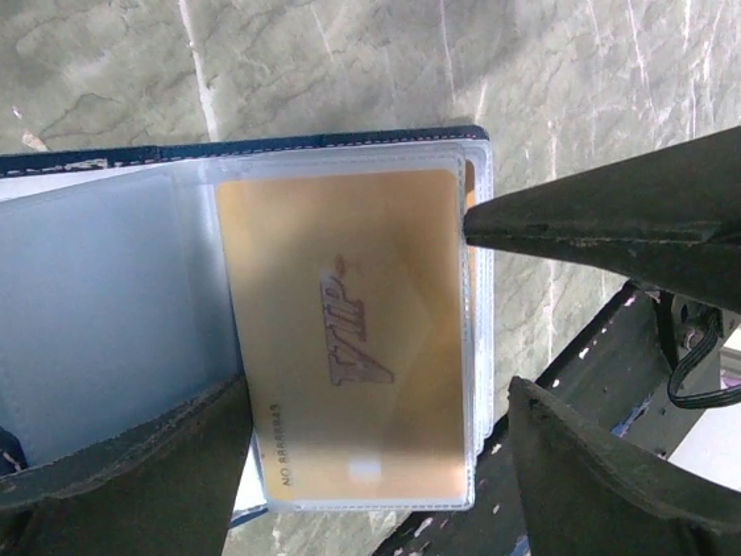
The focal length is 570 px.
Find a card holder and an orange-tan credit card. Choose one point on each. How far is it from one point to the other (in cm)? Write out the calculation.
Card holder: pixel (78, 293), depth ≈ 11.9 cm
Orange-tan credit card: pixel (342, 243), depth ≈ 12.9 cm
Difference in the image plane ≈ 5.6 cm
Depth difference = 12.9 - 11.9 = 1.0 cm
Distance = √(difference in the image plane² + depth difference²) = √(5.6² + 1.0²) = 5.7 cm
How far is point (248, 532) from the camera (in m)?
0.168
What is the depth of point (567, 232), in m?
0.107
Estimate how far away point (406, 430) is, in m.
0.146
